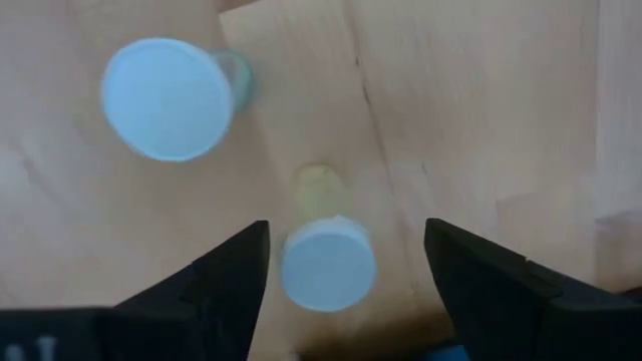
How far is the spot at pixel (208, 200) from me, looking through this camera, in meters? Digits only.

0.144

Compute the depth of the spot at pixel (157, 250) in camera coordinates. Use meters. Digits only.

0.152

How far off is the spot at pixel (124, 247) from whoever took this picture, in meters? Digits only.

0.150

Which is the more distant of the spot at pixel (3, 65) and the spot at pixel (296, 272)?

spot at pixel (3, 65)

Quick check: how far is the spot at pixel (84, 94) from the spot at pixel (296, 272), in meters? Digits only.

0.110

Is the spot at pixel (247, 130) nearer than 0.06 m to the camera or not? Answer yes or no.

No

0.2 m: is the spot at pixel (84, 94) farther than that from the camera? Answer yes or no.

No

Distance from the spot at pixel (247, 130) to the spot at pixel (3, 65), in meters? Digits only.

0.091

